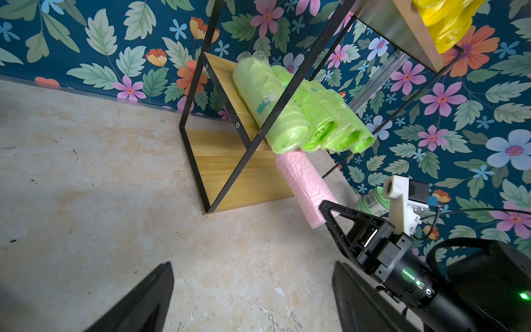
Seen from the gripper's frame, the fingertips reach the light green roll located at (260,89) by moving 5 mm right, 65 mm up and 190 mm forward.
Measured left/right from the fingertips, the pink roll located at (310,189) sits 85 mm right.
The forward distance from the fingertips along the approach axis to the pink roll located at (310,189) is 184 mm.
